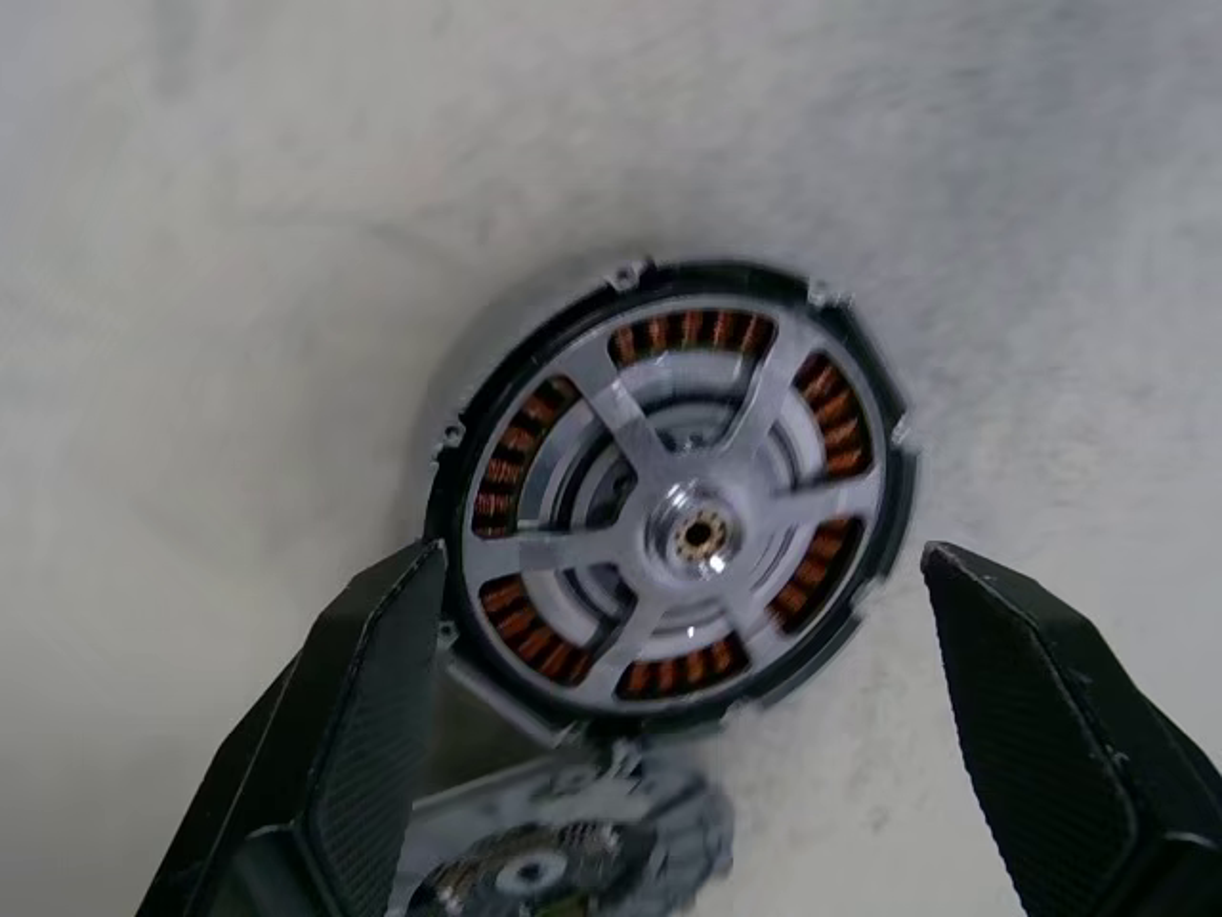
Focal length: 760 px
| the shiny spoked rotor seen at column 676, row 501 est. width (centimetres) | 7.7 |
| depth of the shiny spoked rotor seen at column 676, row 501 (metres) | 0.123 |
